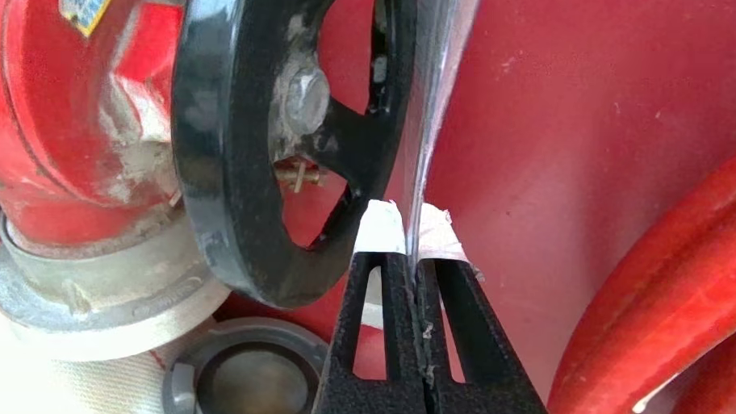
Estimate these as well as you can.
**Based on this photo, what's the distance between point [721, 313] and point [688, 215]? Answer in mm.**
40 millimetres.

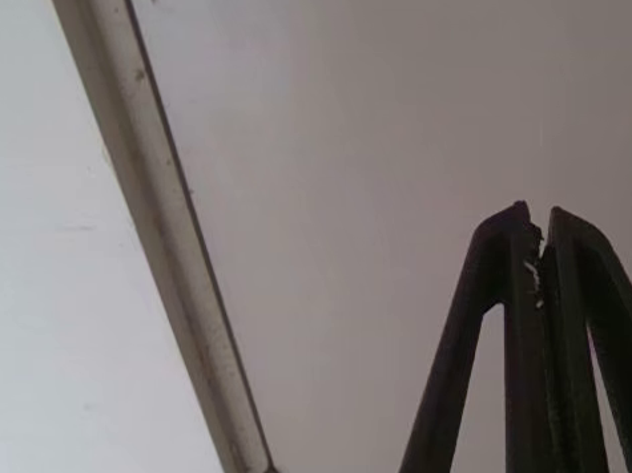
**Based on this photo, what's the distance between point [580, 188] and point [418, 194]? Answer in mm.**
120 millimetres.

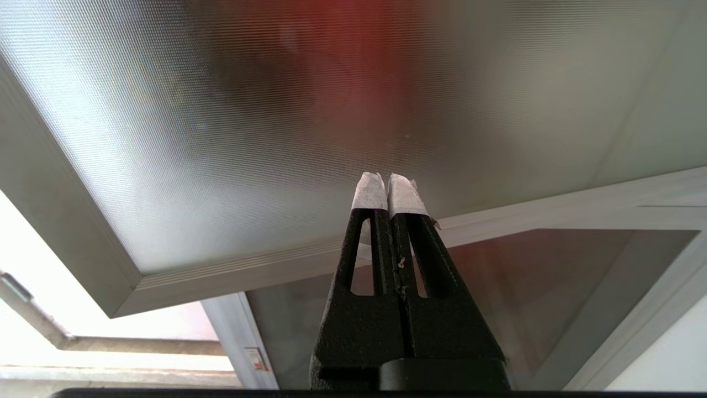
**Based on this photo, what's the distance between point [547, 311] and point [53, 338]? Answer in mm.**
1291 millimetres.

